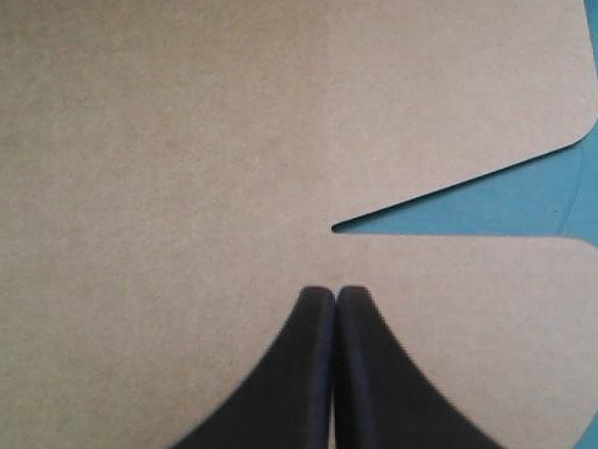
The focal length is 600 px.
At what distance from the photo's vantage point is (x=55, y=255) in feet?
0.706

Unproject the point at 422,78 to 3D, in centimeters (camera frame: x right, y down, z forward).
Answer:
(4.6, -5.4, 22.1)

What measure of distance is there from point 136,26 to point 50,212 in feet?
0.256

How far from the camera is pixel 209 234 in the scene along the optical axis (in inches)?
8.34

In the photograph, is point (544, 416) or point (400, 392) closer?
point (400, 392)

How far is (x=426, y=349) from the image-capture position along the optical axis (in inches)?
7.73

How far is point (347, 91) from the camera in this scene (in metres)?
0.220

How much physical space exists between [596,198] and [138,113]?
16.6cm

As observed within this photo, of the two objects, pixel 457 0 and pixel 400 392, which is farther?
pixel 457 0

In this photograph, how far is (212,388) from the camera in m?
0.199

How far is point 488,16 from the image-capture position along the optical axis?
224mm

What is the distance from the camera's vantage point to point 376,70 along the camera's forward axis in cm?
22.2

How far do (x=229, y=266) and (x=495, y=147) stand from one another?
0.337ft

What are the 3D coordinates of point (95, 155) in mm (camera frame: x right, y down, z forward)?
(-74, -25, 223)

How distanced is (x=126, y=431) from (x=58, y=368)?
0.031m

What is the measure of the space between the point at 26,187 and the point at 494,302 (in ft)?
0.549

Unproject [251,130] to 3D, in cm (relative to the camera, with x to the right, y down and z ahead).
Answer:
(-1.7, -3.4, 22.0)

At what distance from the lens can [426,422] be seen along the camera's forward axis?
0.076 m

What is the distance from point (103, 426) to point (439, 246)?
4.79 inches

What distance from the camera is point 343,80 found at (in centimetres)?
22.2

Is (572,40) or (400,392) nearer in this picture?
(400,392)
